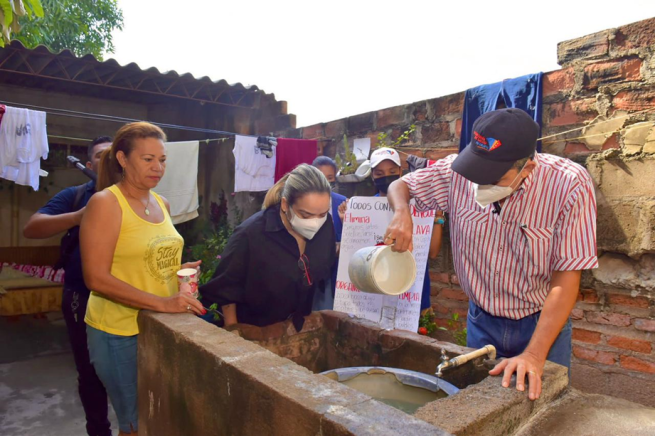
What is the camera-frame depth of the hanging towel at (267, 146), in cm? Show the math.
Edges: (266, 136), (266, 157)
Real span across the line of sight ≈ 29.5 cm
Span in pixels = 157 - 136 = 21 px
Focal length ≈ 450 px
Depth = focal length × real span / span in pixels = 450 × 29.5 / 21 = 632.1 cm
